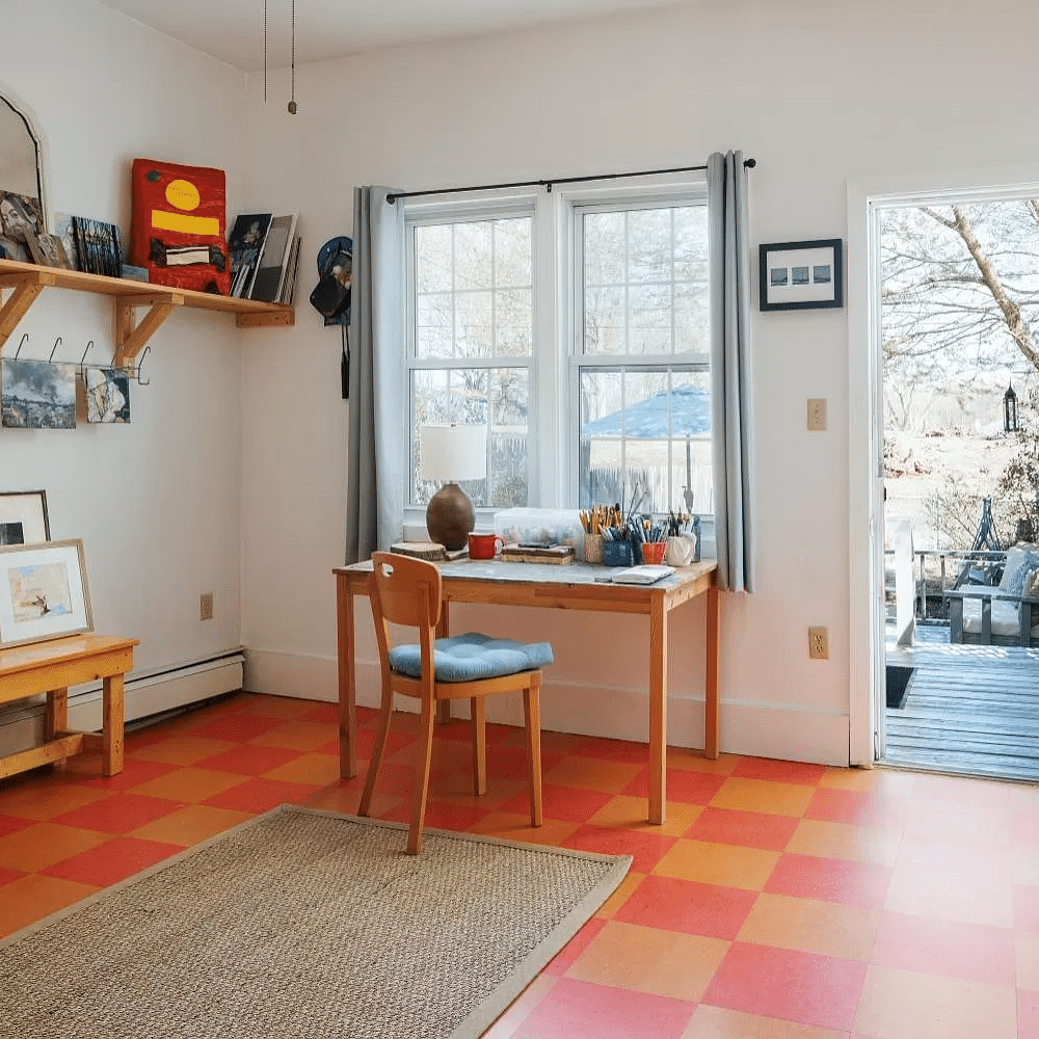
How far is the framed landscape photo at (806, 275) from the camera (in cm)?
367.0
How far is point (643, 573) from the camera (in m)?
3.291
